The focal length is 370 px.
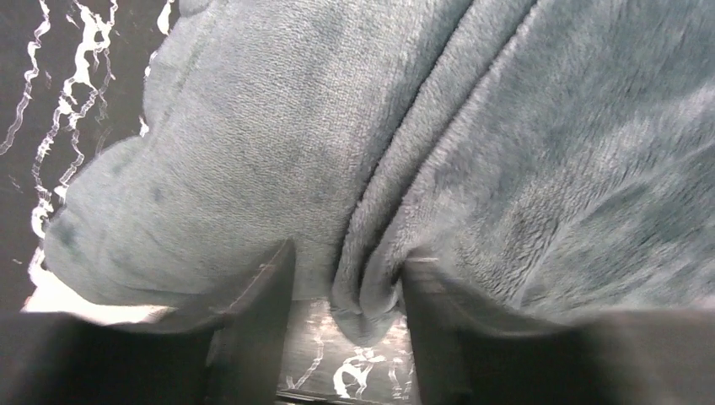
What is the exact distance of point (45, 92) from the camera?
0.958ft

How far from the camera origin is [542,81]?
113 mm

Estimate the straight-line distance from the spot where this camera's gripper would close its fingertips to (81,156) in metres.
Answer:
0.267

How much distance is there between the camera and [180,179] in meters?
0.132

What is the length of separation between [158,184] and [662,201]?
18.7cm

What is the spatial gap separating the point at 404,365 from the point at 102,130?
32.4 centimetres

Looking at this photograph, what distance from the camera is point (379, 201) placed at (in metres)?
0.124

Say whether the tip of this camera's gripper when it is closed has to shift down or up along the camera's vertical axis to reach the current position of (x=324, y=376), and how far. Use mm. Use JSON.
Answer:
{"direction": "down", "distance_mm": 128}

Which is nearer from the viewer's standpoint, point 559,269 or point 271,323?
point 271,323

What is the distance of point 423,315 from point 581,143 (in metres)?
0.081

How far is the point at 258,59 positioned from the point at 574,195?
11.8 cm

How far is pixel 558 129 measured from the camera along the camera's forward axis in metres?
0.120

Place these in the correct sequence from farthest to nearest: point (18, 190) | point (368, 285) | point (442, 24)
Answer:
point (18, 190), point (368, 285), point (442, 24)

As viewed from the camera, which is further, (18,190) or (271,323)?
(18,190)

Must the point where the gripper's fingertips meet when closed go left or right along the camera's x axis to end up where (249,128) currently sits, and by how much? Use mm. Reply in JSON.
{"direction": "left", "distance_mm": 32}

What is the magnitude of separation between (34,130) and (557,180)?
369 millimetres

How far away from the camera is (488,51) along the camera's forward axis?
0.110m

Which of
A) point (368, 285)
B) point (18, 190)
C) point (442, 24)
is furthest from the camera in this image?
point (18, 190)

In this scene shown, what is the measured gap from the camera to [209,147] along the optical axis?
12.7 centimetres

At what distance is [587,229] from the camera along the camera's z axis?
0.134 m

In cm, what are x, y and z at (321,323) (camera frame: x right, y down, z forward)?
(-2.5, 10.1, 31.3)

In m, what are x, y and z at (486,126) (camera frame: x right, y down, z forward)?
(0.044, -0.026, 0.117)

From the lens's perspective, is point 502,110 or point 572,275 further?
point 572,275

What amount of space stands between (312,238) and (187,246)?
4.9 centimetres

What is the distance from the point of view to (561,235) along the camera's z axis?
0.132 metres

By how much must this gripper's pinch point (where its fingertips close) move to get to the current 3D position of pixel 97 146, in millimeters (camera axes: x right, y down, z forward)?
(-206, -67, 146)

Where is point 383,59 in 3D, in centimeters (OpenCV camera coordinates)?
(1.0, -4.6, 11.5)
